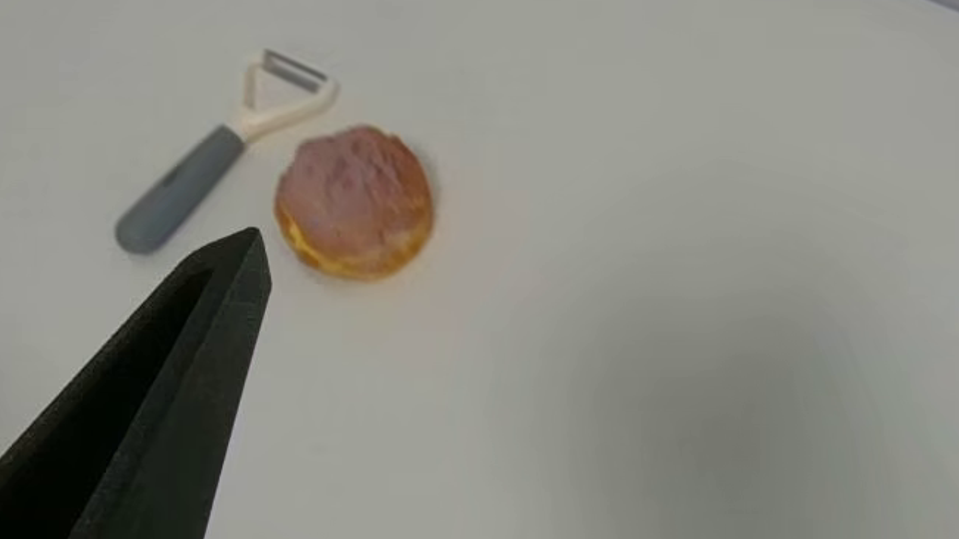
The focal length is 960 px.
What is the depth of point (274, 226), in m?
0.54
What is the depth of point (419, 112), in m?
0.56
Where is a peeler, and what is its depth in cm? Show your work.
Pixel: (153, 217)
Edges: (116, 239), (310, 67)
Size in the image = √((310 - 116)² + (239 - 67)²) = 259 px
True size ≈ 15.6 cm
Depth = focal length × true size / size in the image = 960 × 15.6 / 259 = 57.8 cm
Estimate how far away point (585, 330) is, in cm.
47.6
